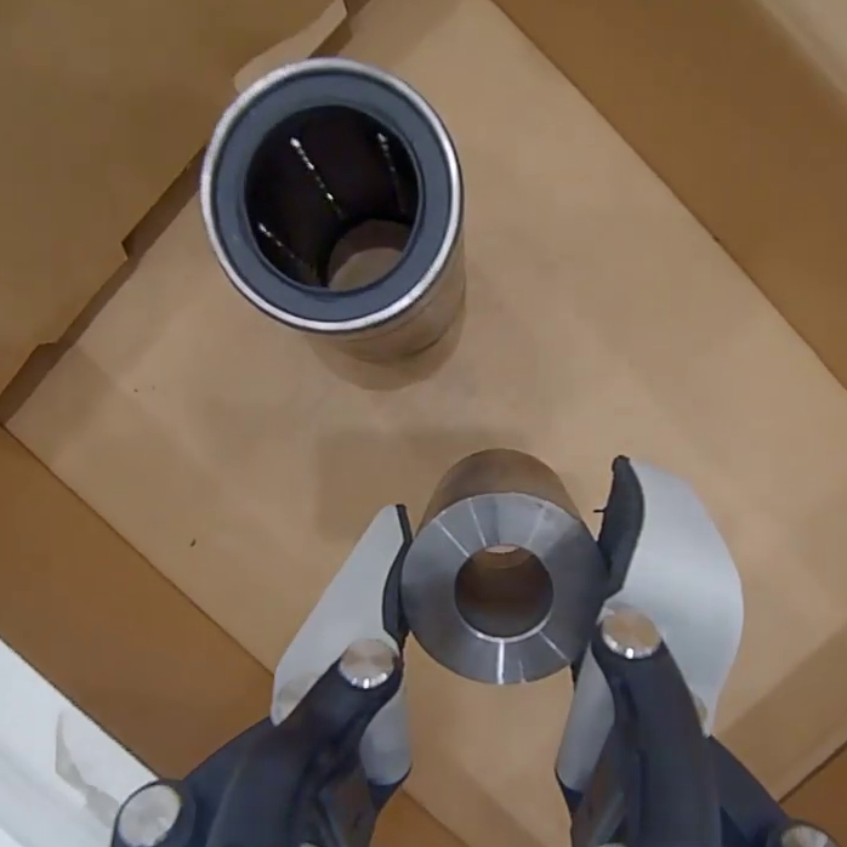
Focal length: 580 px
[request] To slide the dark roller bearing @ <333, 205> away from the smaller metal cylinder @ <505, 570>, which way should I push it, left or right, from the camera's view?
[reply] left
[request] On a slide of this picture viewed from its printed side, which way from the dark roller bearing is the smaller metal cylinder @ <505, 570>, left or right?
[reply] right
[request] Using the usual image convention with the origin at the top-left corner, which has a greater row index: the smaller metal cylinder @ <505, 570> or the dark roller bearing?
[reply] the smaller metal cylinder
